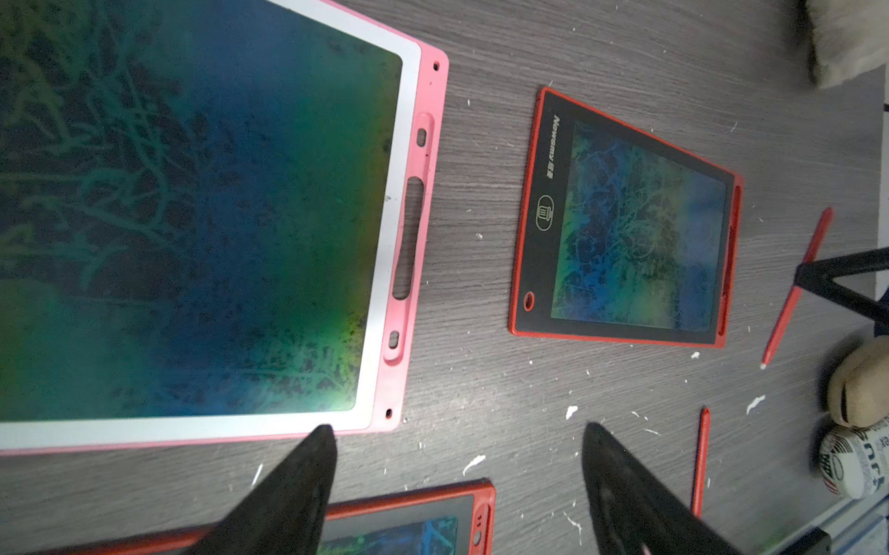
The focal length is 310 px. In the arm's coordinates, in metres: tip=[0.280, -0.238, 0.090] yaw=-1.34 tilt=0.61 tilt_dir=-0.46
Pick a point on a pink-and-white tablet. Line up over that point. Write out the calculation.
Pink-and-white tablet: at (193, 216)
Spot straight below the gripper: (394, 374)
Error right in the image ≈ -0.082 m
Error up in the image ≈ 0.071 m
Image right, in the arm's axes = (cos(yaw), sin(yaw)) = (cos(-1.34), sin(-1.34)) = (0.229, -0.973)
Image up, in the arm's axes = (-sin(yaw), cos(yaw)) = (0.973, 0.229)
Move = error right × image right + error up × image up = -0.082 × (0.229, -0.973) + 0.071 × (0.973, 0.229) = (0.050, 0.096) m
Target = tip + move = (0.280, -0.238) + (0.050, 0.096) = (0.330, -0.142) m
Distance to move = √(0.050² + 0.096²) = 0.108 m
Lined up to begin with (within 0.02 m)? 0.108 ≥ 0.02, so no
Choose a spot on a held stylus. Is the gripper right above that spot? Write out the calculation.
Held stylus: at (787, 308)
Spot straight below the gripper: (394, 374)
Error right in the image ≈ 0.394 m
Error up in the image ≈ 0.009 m
Image right, in the arm's axes = (cos(yaw), sin(yaw)) = (cos(-1.34), sin(-1.34)) = (0.229, -0.973)
Image up, in the arm's axes = (-sin(yaw), cos(yaw)) = (0.973, 0.229)
Move = error right × image right + error up × image up = 0.394 × (0.229, -0.973) + 0.009 × (0.973, 0.229) = (0.099, -0.381) m
Target = tip + move = (0.280, -0.238) + (0.099, -0.381) = (0.379, -0.619) m
Distance to move = √(0.099² + (-0.381)²) = 0.394 m
Lined up (within 0.02 m)? 0.394 ≥ 0.02, so no
